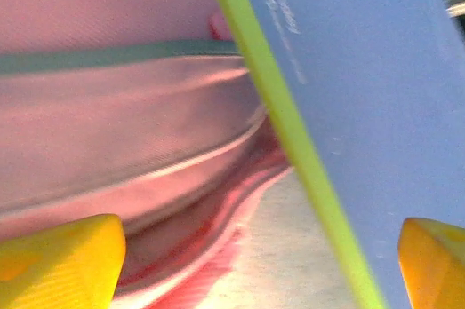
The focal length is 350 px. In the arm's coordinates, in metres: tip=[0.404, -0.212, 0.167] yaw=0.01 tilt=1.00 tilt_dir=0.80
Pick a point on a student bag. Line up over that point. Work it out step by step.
Student bag: at (105, 118)
Spot straight below the gripper: (115, 207)
Offset right in the image ≈ -0.009 m
Offset up in the image ≈ 0.039 m
Image right, in the arm's axes = (cos(yaw), sin(yaw)) = (cos(0.01), sin(0.01)) = (1.000, 0.010)
Image up, in the arm's axes = (-sin(yaw), cos(yaw)) = (-0.010, 1.000)
Move = offset right * image right + offset up * image up = -0.009 * (1.000, 0.010) + 0.039 * (-0.010, 1.000) = (-0.009, 0.039) m
Target = tip + move = (0.404, -0.212) + (-0.009, 0.039) = (0.395, -0.173) m
Length of the move = sqrt((-0.009)^2 + 0.039^2) = 0.040 m
Lined up to begin with (within 0.02 m)? 0.040 >= 0.02, so no
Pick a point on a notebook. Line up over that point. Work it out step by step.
Notebook: at (389, 74)
Spot straight below the gripper: (115, 207)
Offset right in the image ≈ 0.086 m
Offset up in the image ≈ 0.061 m
Image right, in the arm's axes = (cos(yaw), sin(yaw)) = (cos(0.01), sin(0.01)) = (1.000, 0.010)
Image up, in the arm's axes = (-sin(yaw), cos(yaw)) = (-0.010, 1.000)
Move = offset right * image right + offset up * image up = 0.086 * (1.000, 0.010) + 0.061 * (-0.010, 1.000) = (0.085, 0.062) m
Target = tip + move = (0.404, -0.212) + (0.085, 0.062) = (0.489, -0.150) m
Length of the move = sqrt(0.085^2 + 0.062^2) = 0.105 m
Lined up to begin with (within 0.02 m)? 0.105 >= 0.02, so no
